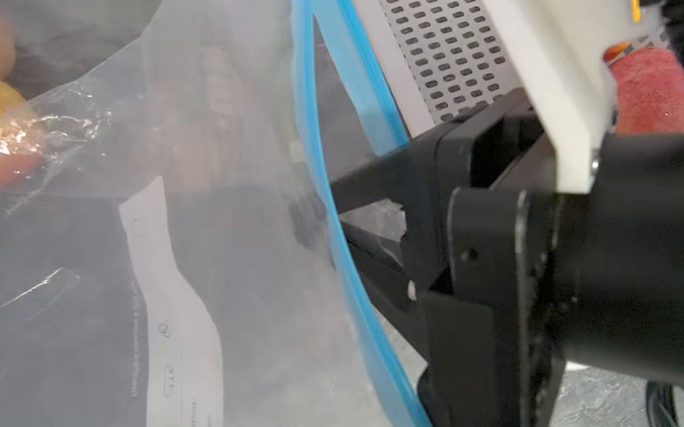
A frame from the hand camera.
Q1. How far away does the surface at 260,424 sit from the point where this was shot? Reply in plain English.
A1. From the viewpoint of this photo, the surface at 260,424 is 27.8 centimetres away.

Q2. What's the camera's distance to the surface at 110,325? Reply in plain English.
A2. The surface at 110,325 has a depth from the camera of 29.0 centimetres.

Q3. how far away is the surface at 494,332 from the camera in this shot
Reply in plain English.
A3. The surface at 494,332 is at a depth of 8.8 centimetres.

